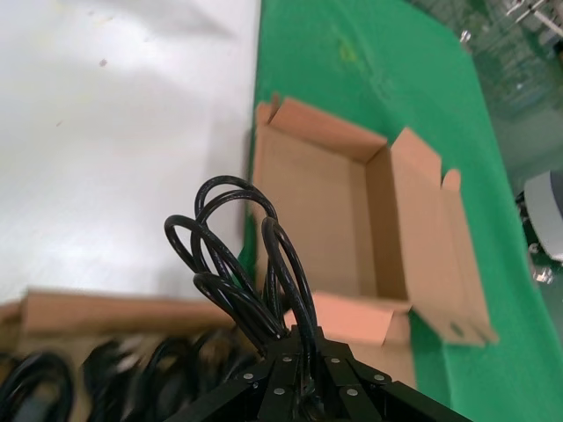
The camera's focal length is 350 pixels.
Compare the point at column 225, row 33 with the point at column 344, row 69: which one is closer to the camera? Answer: point at column 225, row 33
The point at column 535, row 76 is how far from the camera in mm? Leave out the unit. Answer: 3434
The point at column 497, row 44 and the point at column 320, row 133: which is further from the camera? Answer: point at column 497, row 44
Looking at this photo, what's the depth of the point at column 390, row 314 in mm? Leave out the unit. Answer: 398
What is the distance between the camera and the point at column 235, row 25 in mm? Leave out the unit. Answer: 537
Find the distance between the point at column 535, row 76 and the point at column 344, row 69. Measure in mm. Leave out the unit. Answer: 3888
